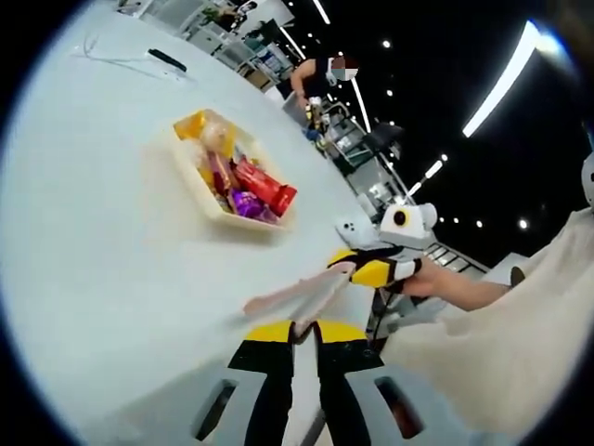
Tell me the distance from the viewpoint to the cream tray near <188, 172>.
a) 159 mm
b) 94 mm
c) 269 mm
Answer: a
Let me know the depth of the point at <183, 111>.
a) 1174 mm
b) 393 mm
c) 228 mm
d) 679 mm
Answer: c
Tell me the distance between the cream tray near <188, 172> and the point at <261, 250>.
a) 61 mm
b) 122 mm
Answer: b
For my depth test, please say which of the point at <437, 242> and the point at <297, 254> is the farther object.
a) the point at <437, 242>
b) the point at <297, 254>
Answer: a
